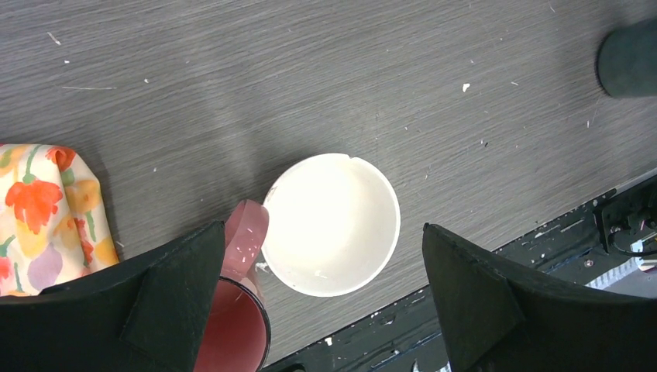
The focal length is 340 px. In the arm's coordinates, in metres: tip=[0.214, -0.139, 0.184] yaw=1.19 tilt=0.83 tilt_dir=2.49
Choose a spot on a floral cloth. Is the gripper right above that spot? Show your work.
Floral cloth: at (56, 238)
Where the gripper would land: (278, 197)
Offset right in the image ≈ -0.155 m
Offset up in the image ≈ -0.023 m
Image right, in the arm's axes = (cos(yaw), sin(yaw)) = (cos(1.19), sin(1.19)) = (0.372, 0.928)
Image up, in the arm's axes = (-sin(yaw), cos(yaw)) = (-0.928, 0.372)
Move = offset right * image right + offset up * image up = -0.155 * (0.372, 0.928) + (-0.023) * (-0.928, 0.372) = (-0.036, -0.152) m
New position = tip + move = (0.214, -0.139) + (-0.036, -0.152) = (0.178, -0.291) m
Distance to move = sqrt((-0.036)^2 + (-0.152)^2) = 0.156 m
Lined up (within 0.02 m)? 0.156 >= 0.02, so no
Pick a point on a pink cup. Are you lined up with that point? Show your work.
Pink cup: at (235, 341)
Where the gripper would land: (278, 197)
Offset right in the image ≈ -0.038 m
Offset up in the image ≈ -0.097 m
Image right, in the arm's axes = (cos(yaw), sin(yaw)) = (cos(1.19), sin(1.19)) = (0.372, 0.928)
Image up, in the arm's axes = (-sin(yaw), cos(yaw)) = (-0.928, 0.372)
Move = offset right * image right + offset up * image up = -0.038 * (0.372, 0.928) + (-0.097) * (-0.928, 0.372) = (0.076, -0.071) m
New position = tip + move = (0.214, -0.139) + (0.076, -0.071) = (0.290, -0.210) m
Distance to move = sqrt(0.076^2 + (-0.071)^2) = 0.104 m
Lined up (within 0.02 m)? 0.104 >= 0.02, so no
